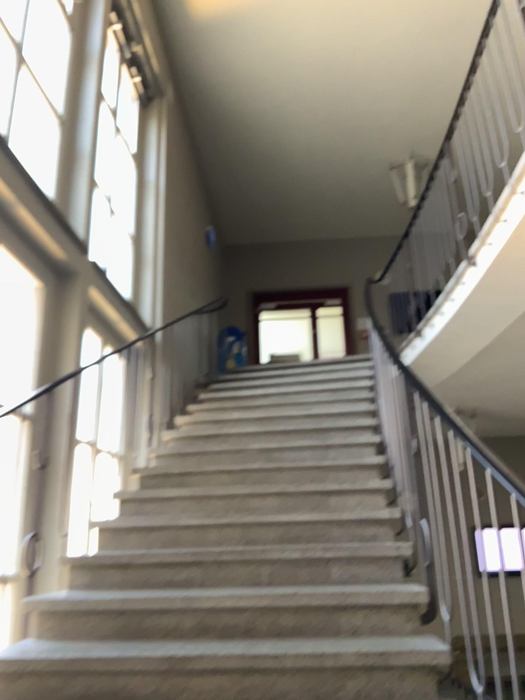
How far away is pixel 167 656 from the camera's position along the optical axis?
2.09m

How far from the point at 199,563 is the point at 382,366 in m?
1.30

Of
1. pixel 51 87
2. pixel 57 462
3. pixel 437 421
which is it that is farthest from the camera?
pixel 51 87

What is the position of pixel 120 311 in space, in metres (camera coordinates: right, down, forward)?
(-1.09, -0.24, 4.57)

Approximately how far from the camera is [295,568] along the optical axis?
2.72m

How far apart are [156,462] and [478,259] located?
2462mm

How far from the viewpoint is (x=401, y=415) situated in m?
2.76

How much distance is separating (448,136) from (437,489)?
9.78 feet

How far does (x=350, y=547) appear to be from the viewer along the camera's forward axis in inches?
109

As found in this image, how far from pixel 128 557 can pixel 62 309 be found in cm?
164

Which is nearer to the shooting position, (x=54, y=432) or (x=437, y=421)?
(x=437, y=421)

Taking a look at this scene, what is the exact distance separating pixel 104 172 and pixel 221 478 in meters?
2.48

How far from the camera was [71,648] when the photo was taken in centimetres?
220

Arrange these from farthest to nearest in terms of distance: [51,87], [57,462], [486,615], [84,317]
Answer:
[84,317]
[51,87]
[57,462]
[486,615]

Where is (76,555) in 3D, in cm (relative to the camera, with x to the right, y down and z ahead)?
(-93, 107, 296)

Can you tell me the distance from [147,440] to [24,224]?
69.6 inches

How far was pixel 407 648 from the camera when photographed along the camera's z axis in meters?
1.99

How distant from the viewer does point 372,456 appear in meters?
3.74

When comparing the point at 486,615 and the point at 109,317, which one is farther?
the point at 109,317

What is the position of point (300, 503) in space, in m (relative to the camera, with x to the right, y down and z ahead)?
(0.21, 0.87, 3.19)

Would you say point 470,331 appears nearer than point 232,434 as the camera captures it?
No

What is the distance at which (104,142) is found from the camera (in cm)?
447

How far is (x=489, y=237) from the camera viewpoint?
11.7 ft
